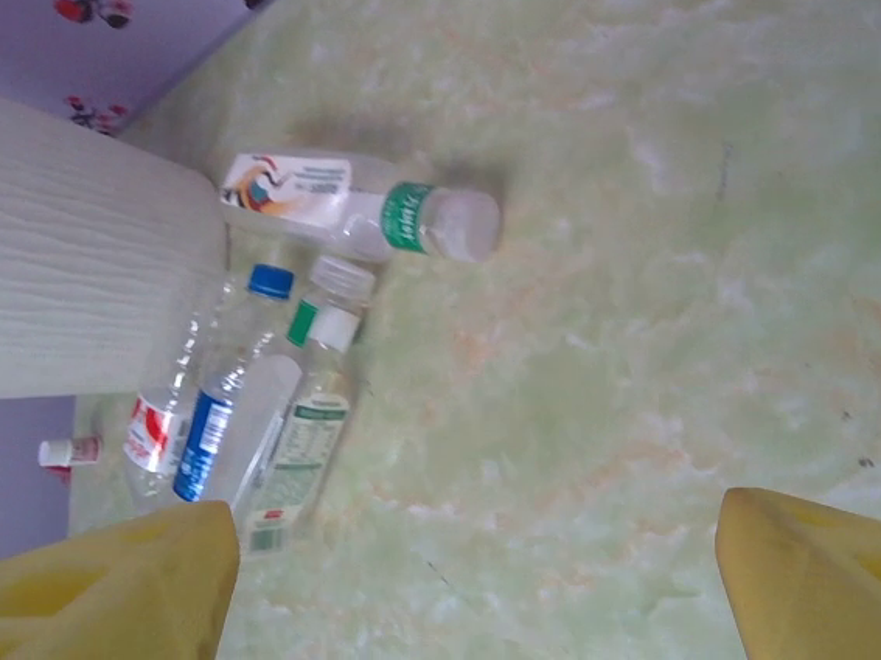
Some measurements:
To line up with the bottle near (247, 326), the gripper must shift left.
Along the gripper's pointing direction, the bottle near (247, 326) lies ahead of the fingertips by 32 cm.
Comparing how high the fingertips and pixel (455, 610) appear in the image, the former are higher.
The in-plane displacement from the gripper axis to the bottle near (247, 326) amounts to 16 cm left and 14 cm down.
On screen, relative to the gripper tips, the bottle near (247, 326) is higher.
